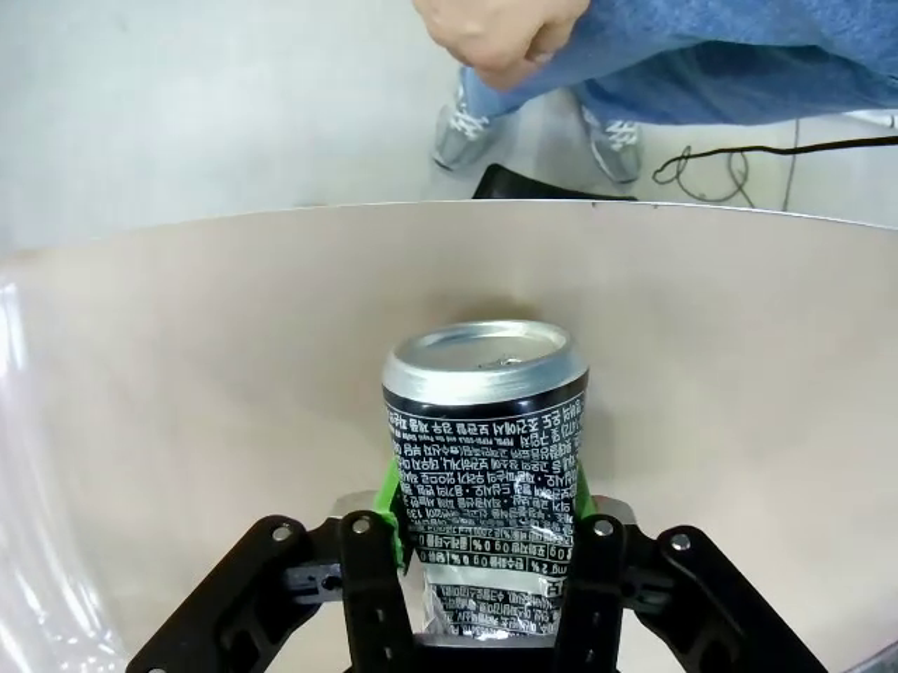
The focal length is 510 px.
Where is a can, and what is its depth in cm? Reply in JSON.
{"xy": [484, 398], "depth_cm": 10.2}
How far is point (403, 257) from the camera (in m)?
0.140
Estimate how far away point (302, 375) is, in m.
0.148
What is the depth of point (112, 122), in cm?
78.1
